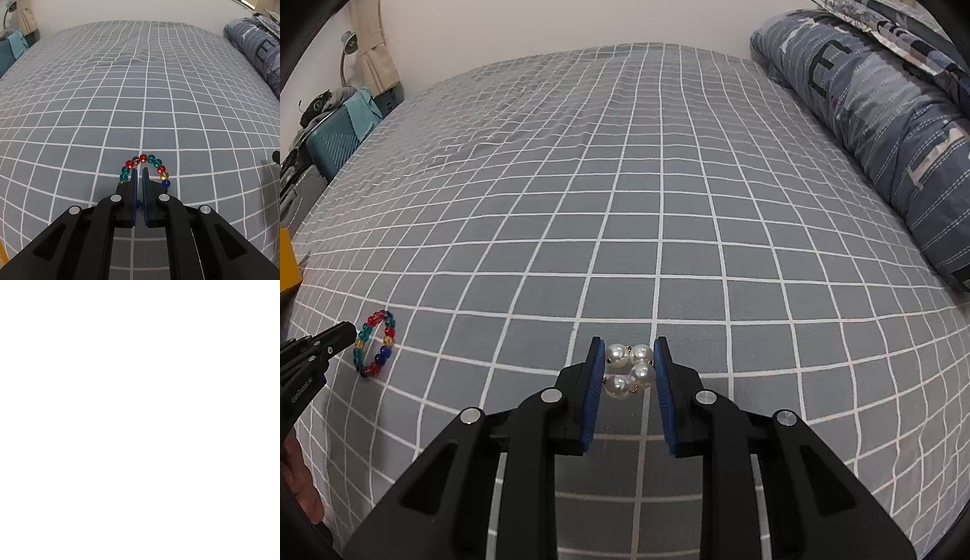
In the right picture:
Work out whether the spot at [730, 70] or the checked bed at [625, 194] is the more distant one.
The spot at [730, 70], I'd say.

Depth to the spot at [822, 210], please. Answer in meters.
The camera is 0.241 meters from the spot at [822, 210].

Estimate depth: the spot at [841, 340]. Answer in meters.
0.148 meters from the camera.

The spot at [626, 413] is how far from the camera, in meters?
Close to 0.135 meters.

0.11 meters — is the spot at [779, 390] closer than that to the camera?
No.

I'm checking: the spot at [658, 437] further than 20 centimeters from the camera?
No.

